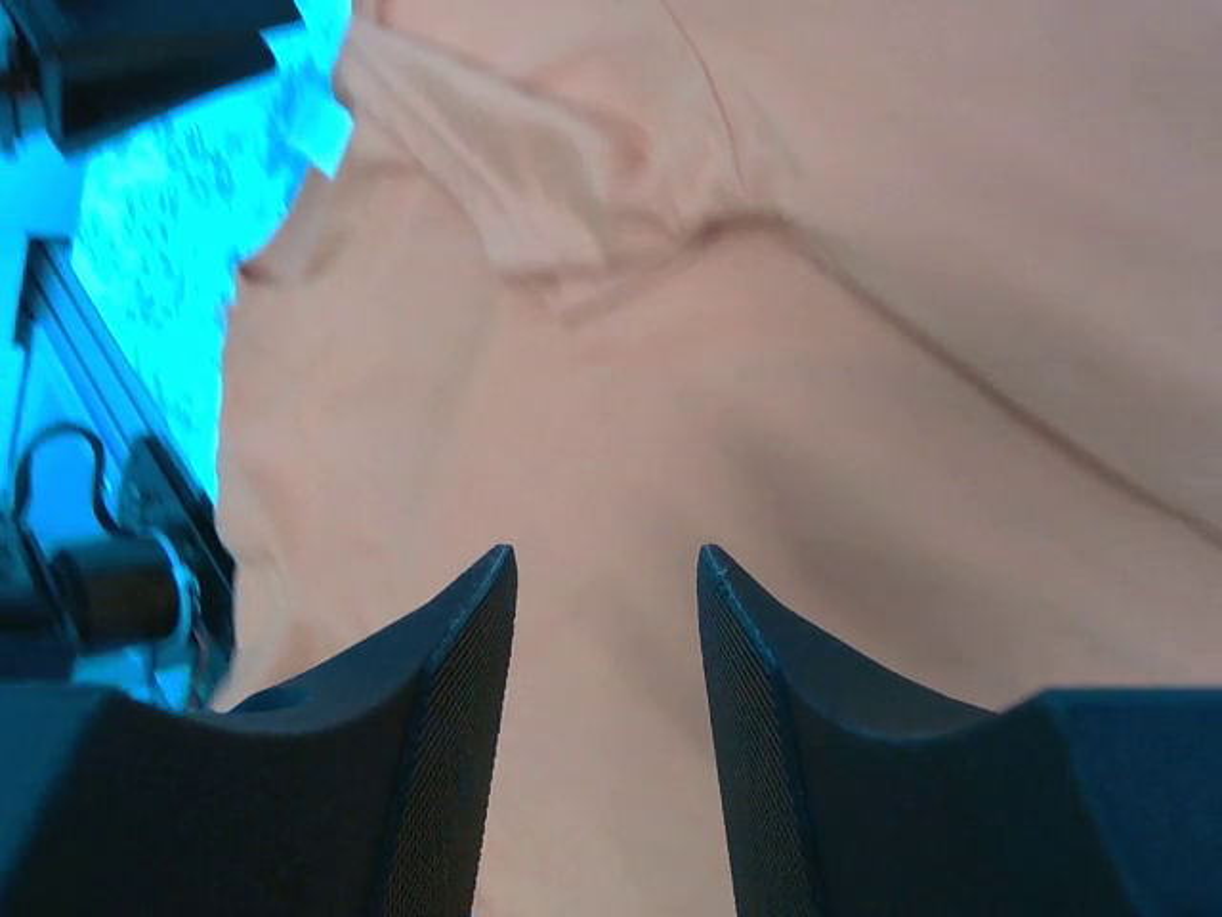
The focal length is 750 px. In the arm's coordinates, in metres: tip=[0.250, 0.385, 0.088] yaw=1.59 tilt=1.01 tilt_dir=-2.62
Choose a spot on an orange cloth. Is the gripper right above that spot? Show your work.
Orange cloth: at (833, 291)
Where the gripper would land: (767, 529)
Error right in the picture: about 0.018 m
Error up in the picture: about 0.063 m
Picture right, in the arm's axes = (cos(yaw), sin(yaw)) = (cos(1.59), sin(1.59)) = (-0.019, 1.000)
Picture up, in the arm's axes = (-sin(yaw), cos(yaw)) = (-1.000, -0.019)
Move = error right * picture right + error up * picture up = 0.018 * (-0.019, 1.000) + 0.063 * (-1.000, -0.019) = (-0.063, 0.017) m
Goal = tip + move = (0.250, 0.385) + (-0.063, 0.017) = (0.187, 0.402) m
Length of the move = sqrt((-0.063)^2 + 0.017^2) = 0.065 m
Lined up (within 0.02 m)? 0.065 >= 0.02, so no
